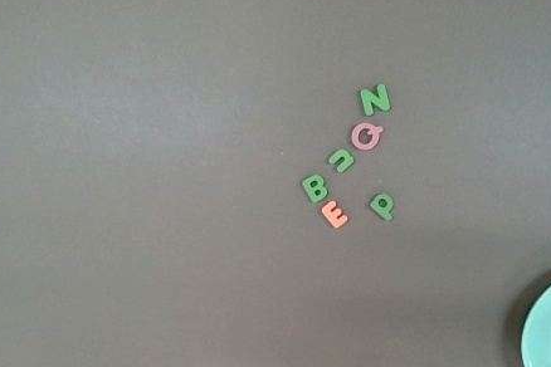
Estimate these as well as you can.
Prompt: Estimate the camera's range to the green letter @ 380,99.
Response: 58.5 centimeters

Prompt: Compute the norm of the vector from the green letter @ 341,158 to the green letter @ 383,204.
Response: 7.7 centimeters

